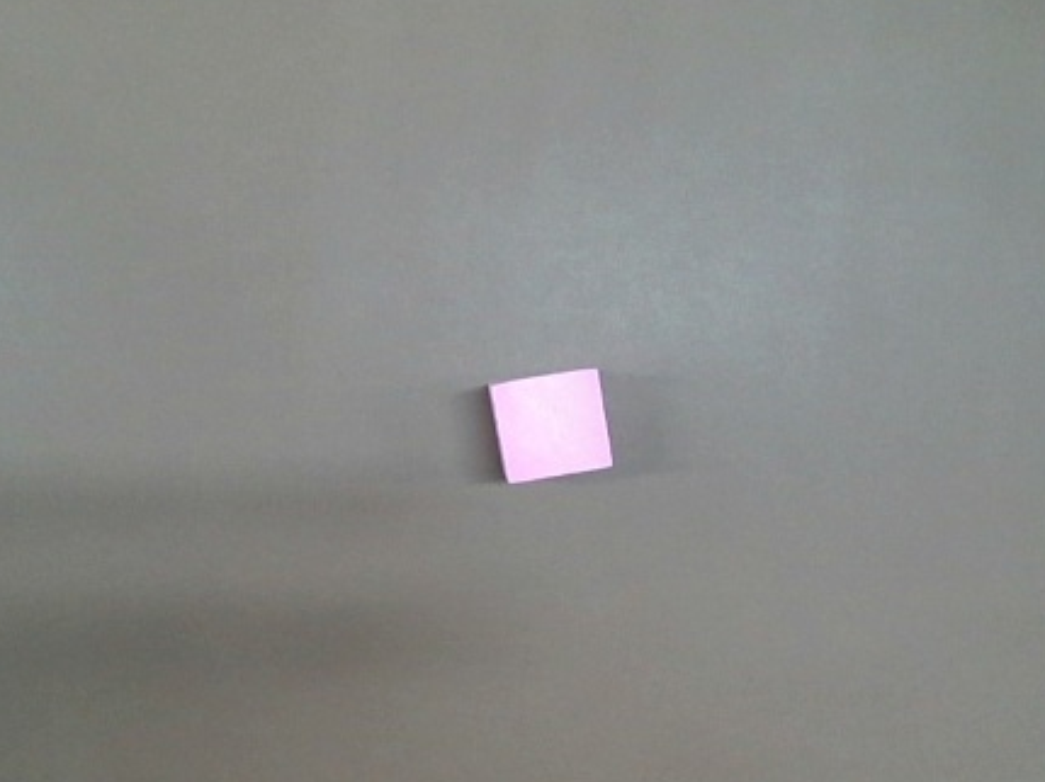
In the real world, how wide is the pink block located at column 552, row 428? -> 62 millimetres
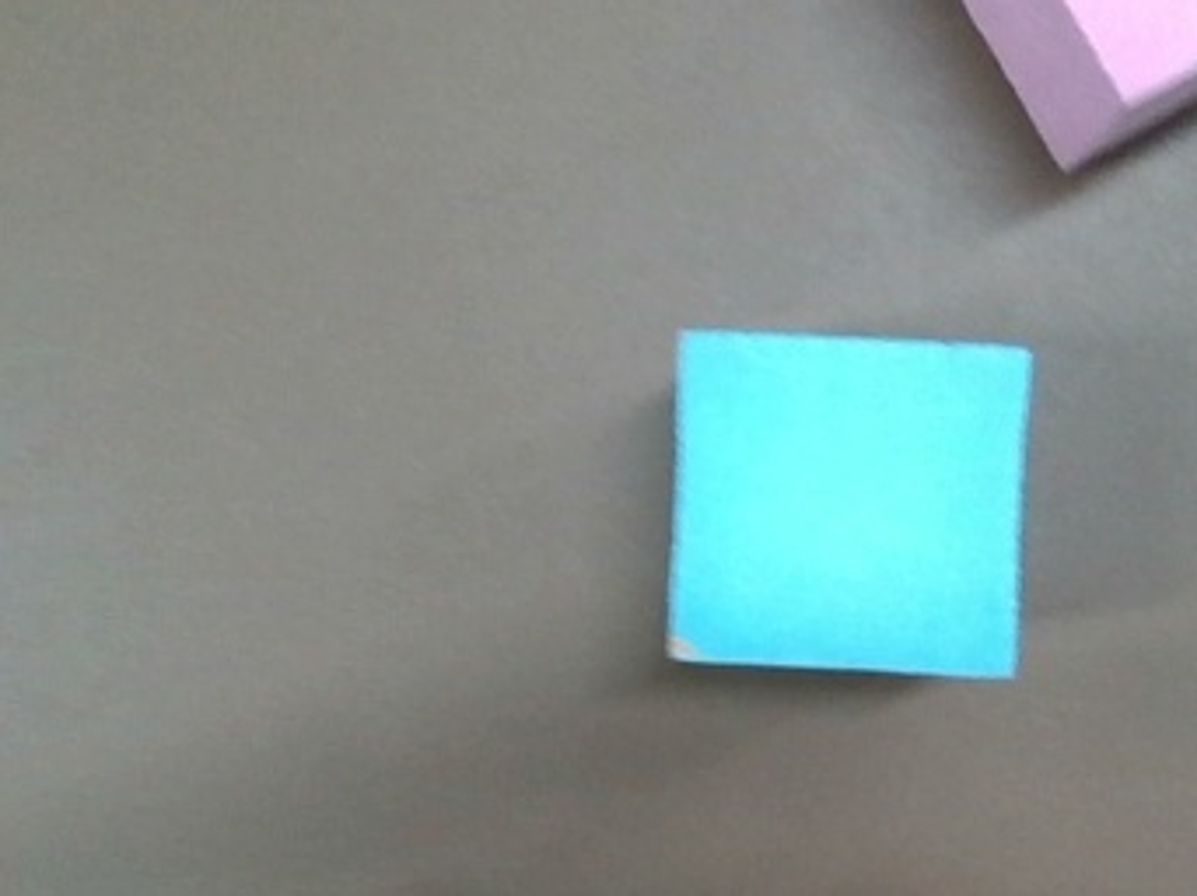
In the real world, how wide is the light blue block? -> 60 millimetres
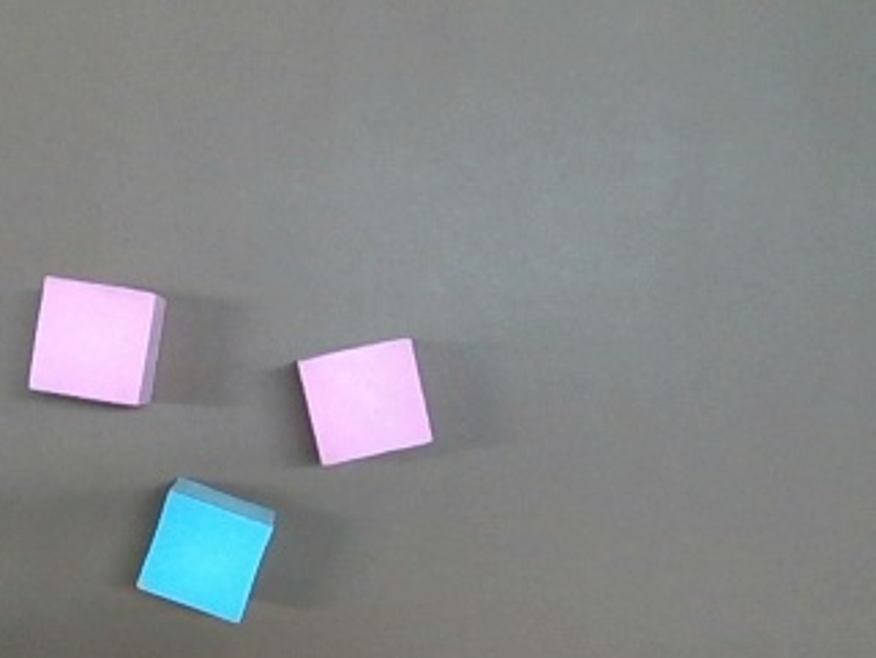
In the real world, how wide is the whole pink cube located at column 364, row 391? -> 62 millimetres
